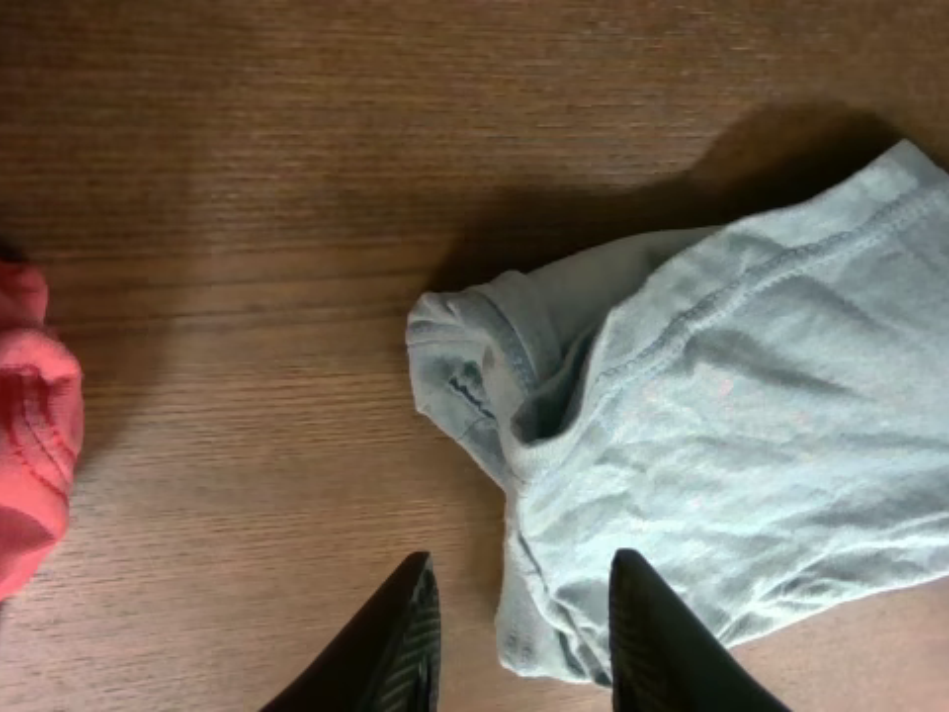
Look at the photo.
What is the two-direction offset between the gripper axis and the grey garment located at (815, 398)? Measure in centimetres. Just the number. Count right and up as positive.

8, -2

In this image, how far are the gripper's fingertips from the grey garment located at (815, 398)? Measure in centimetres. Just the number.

12

